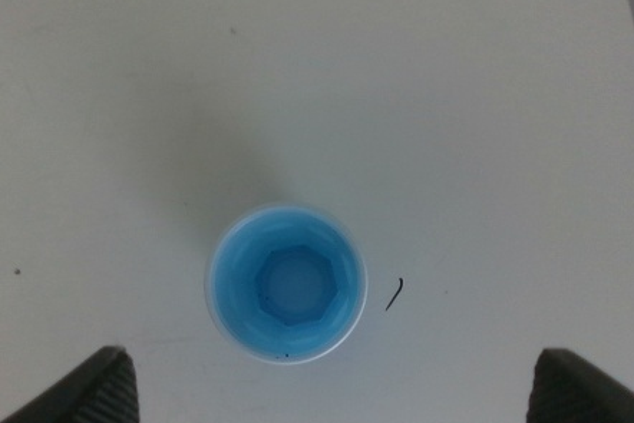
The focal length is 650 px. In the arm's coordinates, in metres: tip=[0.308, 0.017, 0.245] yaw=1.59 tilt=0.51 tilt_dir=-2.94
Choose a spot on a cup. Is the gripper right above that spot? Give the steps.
Cup: at (284, 283)
Going straight down, the gripper lands at: (357, 342)
Error right in the image ≈ -0.041 m
Error up in the image ≈ 0.033 m
Image right, in the arm's axes = (cos(yaw), sin(yaw)) = (cos(1.59), sin(1.59)) = (-0.019, 1.000)
Image up, in the arm's axes = (-sin(yaw), cos(yaw)) = (-1.000, -0.019)
Move = error right × image right + error up × image up = -0.041 × (-0.019, 1.000) + 0.033 × (-1.000, -0.019) = (-0.032, -0.042) m
Target = tip + move = (0.308, 0.017) + (-0.032, -0.042) = (0.276, -0.025) m
Distance to move = √((-0.032)² + (-0.042)²) = 0.053 m
Lined up (within 0.02 m)? 0.053 ≥ 0.02, so no
